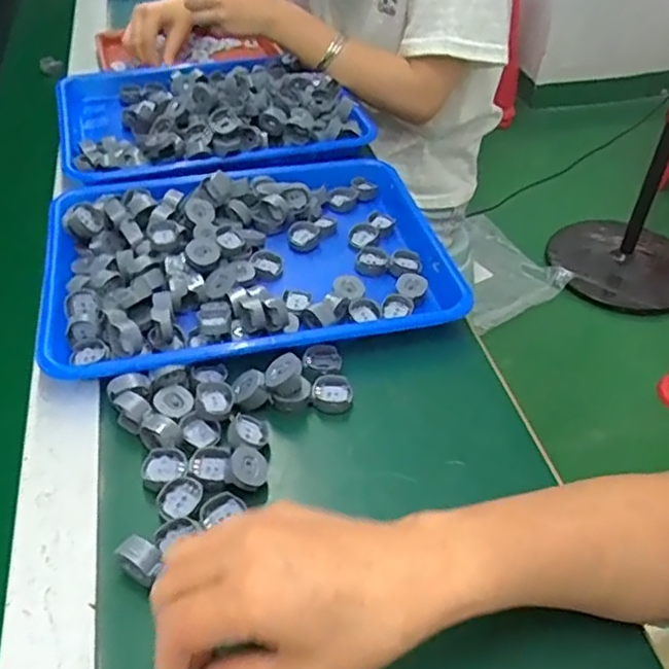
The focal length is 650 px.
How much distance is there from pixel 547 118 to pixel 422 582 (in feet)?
7.24

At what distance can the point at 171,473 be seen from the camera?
1.380ft

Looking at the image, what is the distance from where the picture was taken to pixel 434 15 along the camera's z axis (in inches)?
28.99

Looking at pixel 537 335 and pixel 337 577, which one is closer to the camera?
pixel 337 577

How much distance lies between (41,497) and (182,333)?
0.15 meters

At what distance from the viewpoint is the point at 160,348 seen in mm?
489

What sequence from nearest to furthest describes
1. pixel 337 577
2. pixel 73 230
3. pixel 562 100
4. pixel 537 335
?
pixel 337 577
pixel 73 230
pixel 537 335
pixel 562 100

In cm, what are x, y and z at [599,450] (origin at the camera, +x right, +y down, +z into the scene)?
(56.4, 24.6, 138.9)

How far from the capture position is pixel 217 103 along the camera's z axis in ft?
2.20

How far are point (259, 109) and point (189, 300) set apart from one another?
271 mm

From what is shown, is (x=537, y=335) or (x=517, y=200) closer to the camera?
(x=537, y=335)

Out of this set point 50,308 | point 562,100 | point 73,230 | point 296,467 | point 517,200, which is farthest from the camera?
point 562,100

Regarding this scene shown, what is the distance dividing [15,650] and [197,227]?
34.6 centimetres

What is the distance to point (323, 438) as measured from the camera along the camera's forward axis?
45.3 centimetres

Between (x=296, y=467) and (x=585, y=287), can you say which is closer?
(x=296, y=467)

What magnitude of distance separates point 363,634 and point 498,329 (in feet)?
4.34

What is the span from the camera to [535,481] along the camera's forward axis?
1.403 feet

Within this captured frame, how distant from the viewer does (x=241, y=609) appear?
261mm

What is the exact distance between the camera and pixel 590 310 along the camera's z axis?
1.57 metres

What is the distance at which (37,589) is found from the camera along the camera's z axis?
14.61 inches

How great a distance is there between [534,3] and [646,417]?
1323 millimetres

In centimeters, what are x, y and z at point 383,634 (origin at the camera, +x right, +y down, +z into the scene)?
(2.0, 12.5, 27.3)

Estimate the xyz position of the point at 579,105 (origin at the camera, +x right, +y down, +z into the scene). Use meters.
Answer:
(0.847, -0.790, 2.252)
